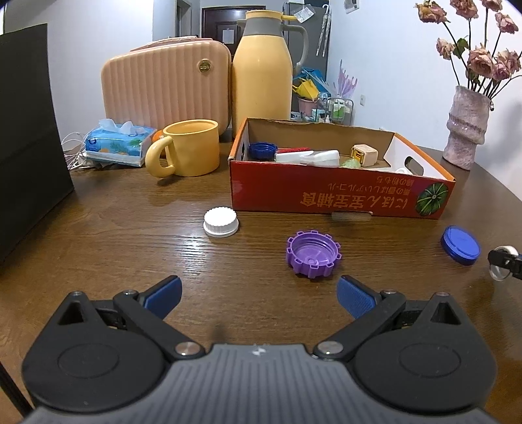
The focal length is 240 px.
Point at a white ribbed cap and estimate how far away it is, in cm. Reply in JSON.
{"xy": [221, 221], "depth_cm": 27.1}
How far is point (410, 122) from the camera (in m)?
1.09
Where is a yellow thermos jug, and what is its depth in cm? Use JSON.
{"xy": [263, 75], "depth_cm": 44.9}
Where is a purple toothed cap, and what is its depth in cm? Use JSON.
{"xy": [312, 252], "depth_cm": 24.4}
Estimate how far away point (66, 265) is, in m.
0.22
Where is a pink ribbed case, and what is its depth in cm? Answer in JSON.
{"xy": [163, 84], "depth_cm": 43.9}
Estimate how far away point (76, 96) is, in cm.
213.9
